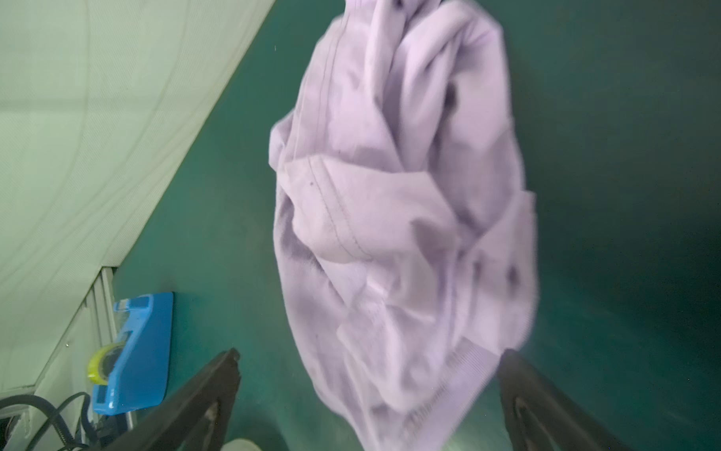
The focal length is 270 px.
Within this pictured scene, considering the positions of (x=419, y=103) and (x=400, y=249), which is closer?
(x=400, y=249)

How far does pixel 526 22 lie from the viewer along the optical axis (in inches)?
7.42

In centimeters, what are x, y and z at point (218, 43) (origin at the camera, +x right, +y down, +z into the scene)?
(-20.6, -24.7, 37.7)

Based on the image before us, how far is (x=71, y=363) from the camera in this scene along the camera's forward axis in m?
0.469

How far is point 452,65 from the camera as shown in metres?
0.170

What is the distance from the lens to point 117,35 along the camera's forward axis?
0.313 metres

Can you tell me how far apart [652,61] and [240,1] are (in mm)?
446

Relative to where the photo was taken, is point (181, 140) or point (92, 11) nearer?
point (92, 11)

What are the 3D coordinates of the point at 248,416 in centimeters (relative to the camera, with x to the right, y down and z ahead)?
(-10.4, 16.6, 25.6)

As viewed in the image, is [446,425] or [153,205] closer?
[446,425]

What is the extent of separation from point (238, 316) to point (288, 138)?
189 millimetres

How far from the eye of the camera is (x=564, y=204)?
0.529 ft

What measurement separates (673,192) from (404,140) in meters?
0.144

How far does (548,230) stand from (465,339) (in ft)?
0.265

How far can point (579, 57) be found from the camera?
169mm

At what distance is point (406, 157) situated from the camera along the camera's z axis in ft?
0.564

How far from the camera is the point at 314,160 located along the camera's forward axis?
15.3cm

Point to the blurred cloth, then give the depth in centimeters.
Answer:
(402, 214), 13.9 centimeters
